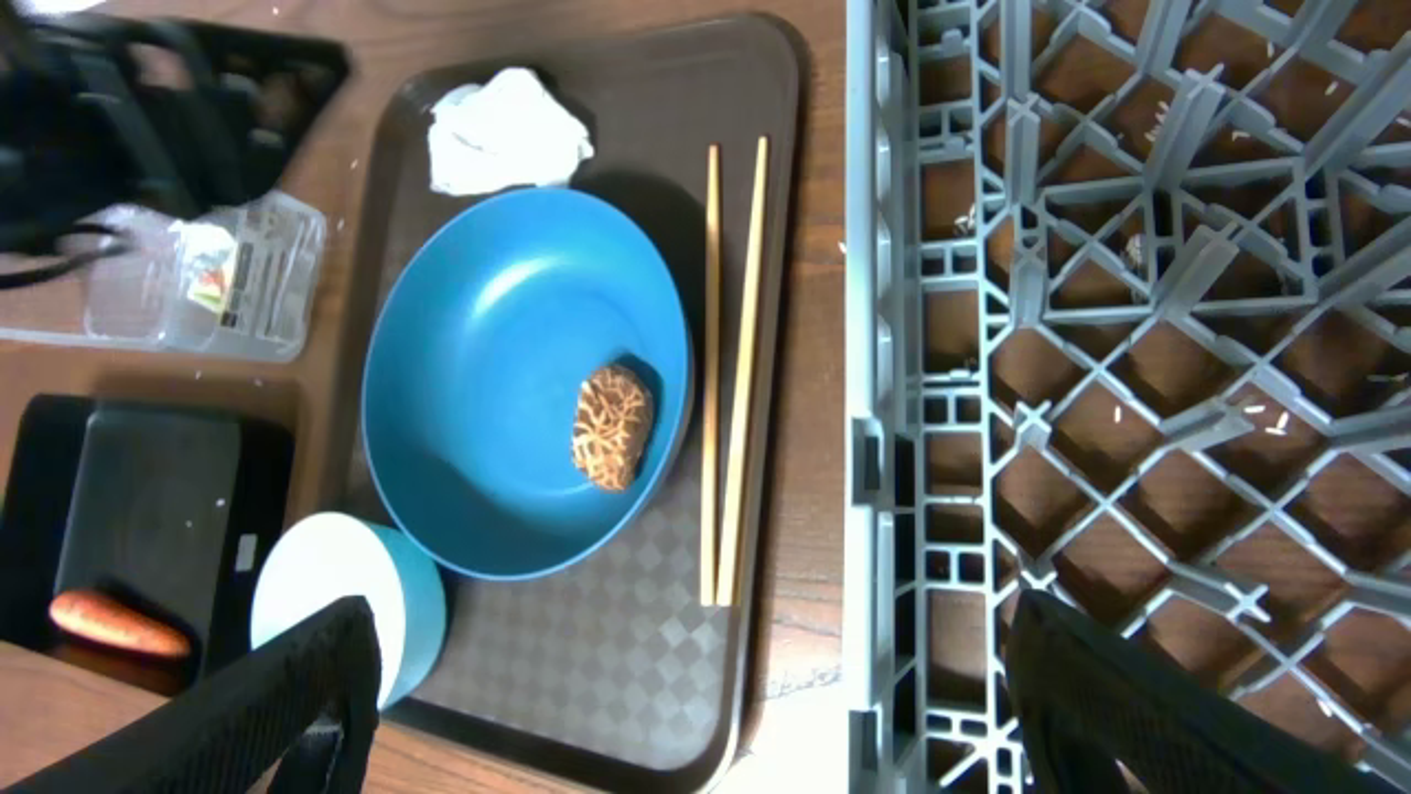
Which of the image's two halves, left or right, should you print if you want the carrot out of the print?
right
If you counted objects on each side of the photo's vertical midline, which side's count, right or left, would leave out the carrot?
right
